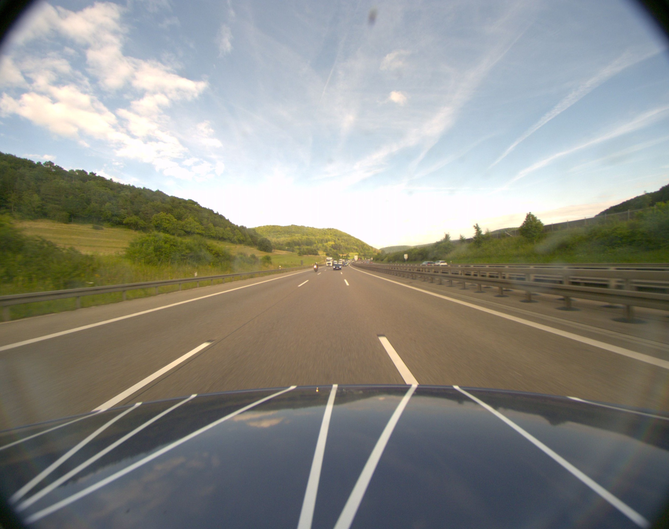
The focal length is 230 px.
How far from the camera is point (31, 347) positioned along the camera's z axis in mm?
5035

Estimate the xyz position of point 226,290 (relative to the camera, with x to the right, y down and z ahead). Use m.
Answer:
(-7.24, 1.53, 15.53)

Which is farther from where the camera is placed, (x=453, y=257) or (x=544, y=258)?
(x=453, y=257)

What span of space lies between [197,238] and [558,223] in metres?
60.9

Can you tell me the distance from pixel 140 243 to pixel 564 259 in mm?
53300

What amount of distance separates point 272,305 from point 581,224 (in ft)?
183

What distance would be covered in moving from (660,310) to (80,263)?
23.5 metres

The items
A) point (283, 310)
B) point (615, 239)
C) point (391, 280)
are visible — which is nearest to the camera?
point (283, 310)

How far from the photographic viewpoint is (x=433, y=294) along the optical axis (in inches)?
450

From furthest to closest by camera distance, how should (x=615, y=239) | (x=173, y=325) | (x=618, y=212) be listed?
(x=618, y=212) → (x=615, y=239) → (x=173, y=325)

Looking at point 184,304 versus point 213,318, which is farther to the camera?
point 184,304

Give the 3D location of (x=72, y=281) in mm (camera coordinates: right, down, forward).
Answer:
(-13877, 775, 12375)

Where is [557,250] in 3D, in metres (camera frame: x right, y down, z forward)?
(34.90, -2.66, 37.05)

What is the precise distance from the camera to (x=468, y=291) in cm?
1160

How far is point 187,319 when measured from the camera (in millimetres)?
7457

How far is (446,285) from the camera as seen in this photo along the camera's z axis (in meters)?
14.4

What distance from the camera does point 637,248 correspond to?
28.0 metres

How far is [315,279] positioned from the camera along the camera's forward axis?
2399 cm

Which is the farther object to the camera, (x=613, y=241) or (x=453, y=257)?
(x=453, y=257)

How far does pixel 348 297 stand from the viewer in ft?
36.8

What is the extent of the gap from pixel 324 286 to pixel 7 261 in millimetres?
16267

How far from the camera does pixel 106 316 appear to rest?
810 cm

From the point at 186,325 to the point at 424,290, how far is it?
11010 mm
